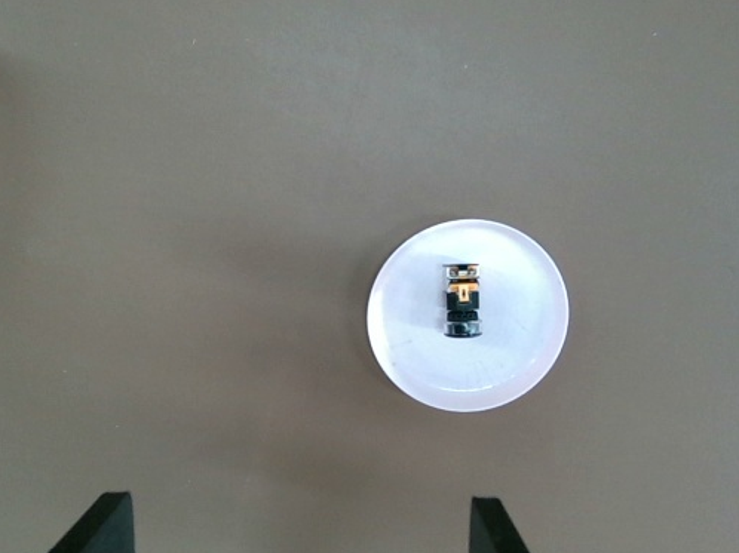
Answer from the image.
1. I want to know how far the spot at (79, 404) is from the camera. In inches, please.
22.9 in
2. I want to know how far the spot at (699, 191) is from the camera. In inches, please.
20.8 in
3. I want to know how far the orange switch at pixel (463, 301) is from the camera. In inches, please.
20.2 in
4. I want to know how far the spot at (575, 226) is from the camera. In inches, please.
21.1 in
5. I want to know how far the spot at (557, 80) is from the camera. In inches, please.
20.1 in
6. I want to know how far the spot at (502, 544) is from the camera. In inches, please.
4.8 in
